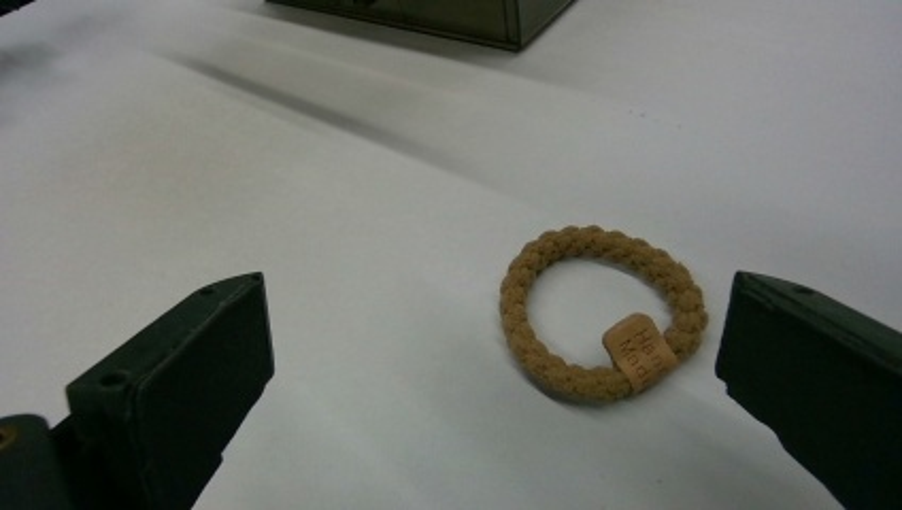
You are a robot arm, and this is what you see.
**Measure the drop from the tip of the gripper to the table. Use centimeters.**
3.1 centimeters

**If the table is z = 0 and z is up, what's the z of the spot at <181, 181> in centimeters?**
0.0 centimeters

